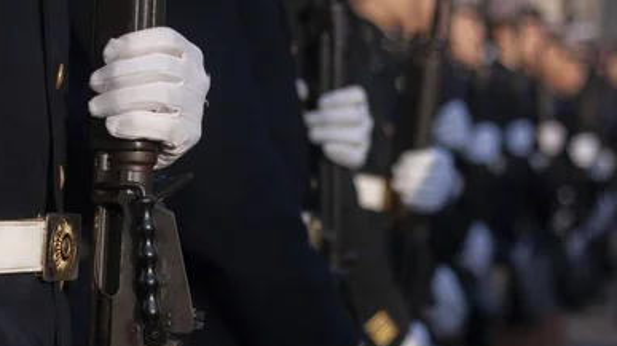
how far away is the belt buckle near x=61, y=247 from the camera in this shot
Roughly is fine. 1.8 m
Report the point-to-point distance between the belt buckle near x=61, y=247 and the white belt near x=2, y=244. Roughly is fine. 0.1 m
